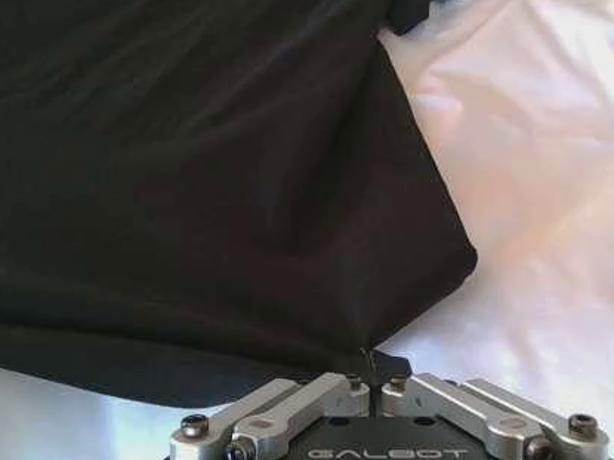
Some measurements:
Q: Estimate the distance from the camera to the surface at (x=604, y=259). [cm]
A: 27.2 centimetres
Q: Tell me the distance between the surface at (x=216, y=52) and the surface at (x=290, y=194). [cm]
A: 13.3 centimetres
Q: Is it the surface at (x=216, y=52) or the surface at (x=255, y=215) that's farther from the camera?
A: the surface at (x=216, y=52)
